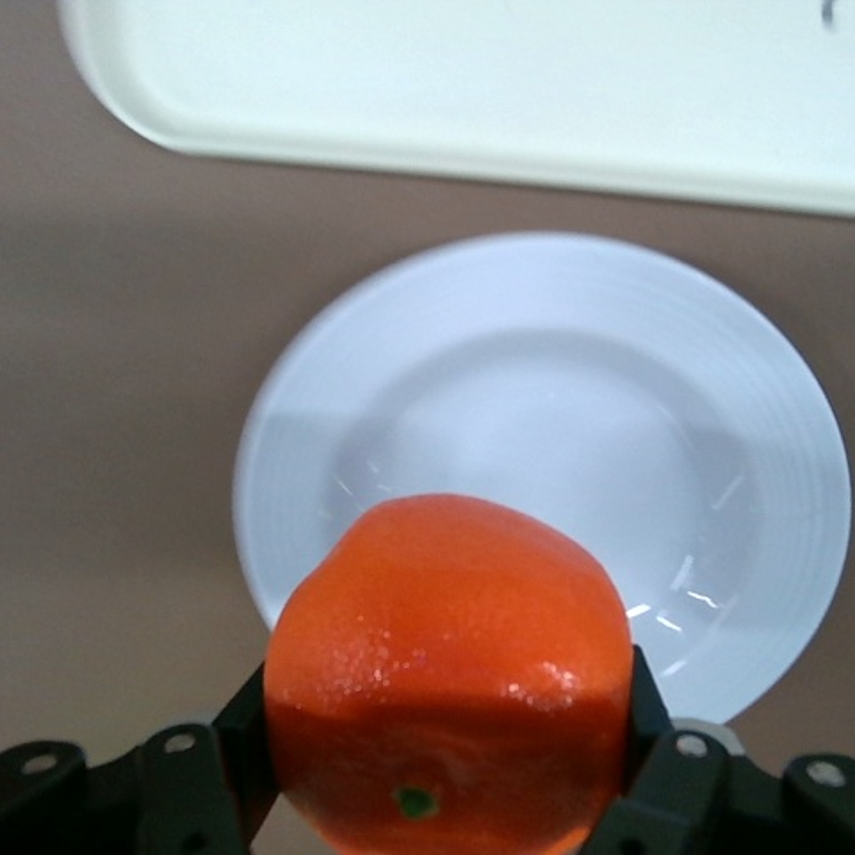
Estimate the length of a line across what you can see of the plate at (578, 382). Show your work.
Physical size ≈ 21.0 cm
Edge pixels: (260, 390), (849, 524)
Apparent size = √((849 − 260)² + (524 − 390)²) = 604 px
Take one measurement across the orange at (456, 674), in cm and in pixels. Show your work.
Physical size ≈ 6.8 cm
Edge pixels: (266, 674), (629, 674)
Apparent size = 629 − 266 = 363 px
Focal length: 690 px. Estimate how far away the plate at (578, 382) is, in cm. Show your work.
Distance = focal length × physical size / apparent size = 690 × 21.0 / 604 = 24.0 cm
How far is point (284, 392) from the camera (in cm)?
23.6
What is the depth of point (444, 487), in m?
0.27
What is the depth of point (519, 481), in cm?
26.5
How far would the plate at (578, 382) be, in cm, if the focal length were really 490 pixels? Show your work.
Distance = focal length × physical size / apparent size = 490 × 21.0 / 604 = 17.0 cm
